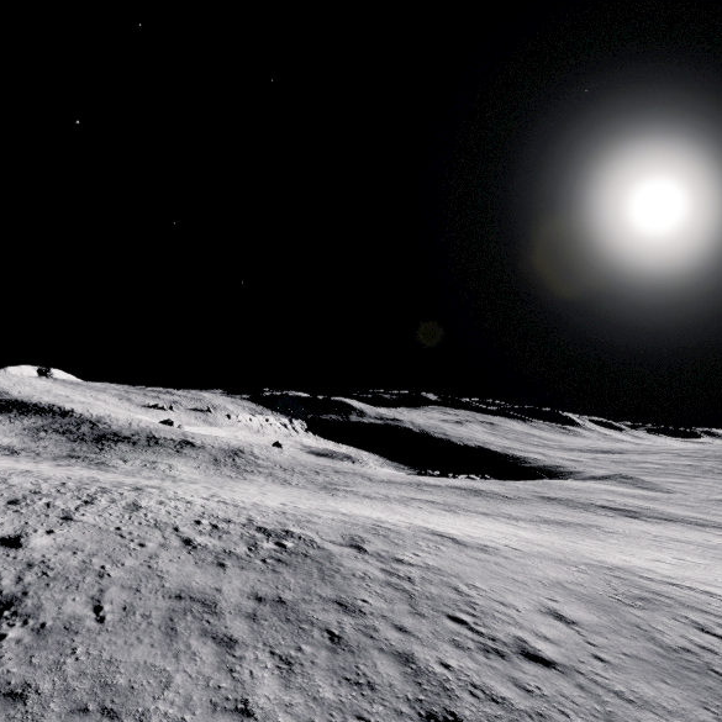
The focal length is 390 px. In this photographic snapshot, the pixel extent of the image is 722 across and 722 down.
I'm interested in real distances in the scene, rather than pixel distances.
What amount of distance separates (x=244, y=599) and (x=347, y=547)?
6.33 m

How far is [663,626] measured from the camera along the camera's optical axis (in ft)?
40.4

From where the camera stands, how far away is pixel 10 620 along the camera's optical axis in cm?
941

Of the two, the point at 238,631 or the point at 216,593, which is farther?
the point at 216,593

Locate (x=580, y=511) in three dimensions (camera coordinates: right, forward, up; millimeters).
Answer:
(25441, 44645, -17748)

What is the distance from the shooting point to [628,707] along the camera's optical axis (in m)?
8.34

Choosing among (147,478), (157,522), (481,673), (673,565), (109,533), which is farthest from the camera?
(147,478)

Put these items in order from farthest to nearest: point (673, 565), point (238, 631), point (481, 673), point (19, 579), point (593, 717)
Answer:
1. point (673, 565)
2. point (19, 579)
3. point (238, 631)
4. point (481, 673)
5. point (593, 717)

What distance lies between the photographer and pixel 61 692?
7.42m

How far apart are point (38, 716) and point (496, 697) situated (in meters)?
8.75

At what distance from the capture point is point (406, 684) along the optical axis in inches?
334

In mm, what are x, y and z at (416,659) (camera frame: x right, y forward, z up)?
(1362, 9384, -7330)

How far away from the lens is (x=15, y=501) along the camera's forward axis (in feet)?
58.3

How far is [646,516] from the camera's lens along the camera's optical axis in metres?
44.4

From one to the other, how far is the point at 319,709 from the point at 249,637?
9.26 feet

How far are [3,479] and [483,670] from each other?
25.7 metres

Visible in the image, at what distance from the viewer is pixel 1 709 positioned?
694 centimetres

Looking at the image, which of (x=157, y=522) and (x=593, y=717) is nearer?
(x=593, y=717)

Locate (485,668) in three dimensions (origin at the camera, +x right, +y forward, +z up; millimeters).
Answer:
(3021, 9281, -7490)

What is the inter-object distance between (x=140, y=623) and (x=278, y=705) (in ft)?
14.5

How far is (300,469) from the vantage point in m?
58.3

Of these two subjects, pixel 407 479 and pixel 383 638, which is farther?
pixel 407 479

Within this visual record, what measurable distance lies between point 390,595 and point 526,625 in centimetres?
414
